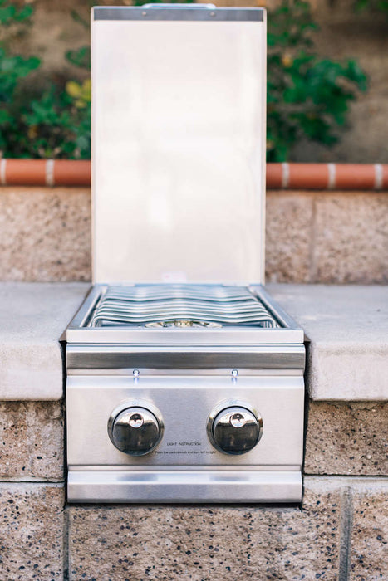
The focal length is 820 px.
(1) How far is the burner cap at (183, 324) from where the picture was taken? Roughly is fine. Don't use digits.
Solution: one hundred twenty-six centimetres
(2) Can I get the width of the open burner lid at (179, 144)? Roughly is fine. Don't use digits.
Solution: thirty-one centimetres
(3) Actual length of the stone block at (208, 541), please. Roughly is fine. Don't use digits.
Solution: thirty-nine centimetres
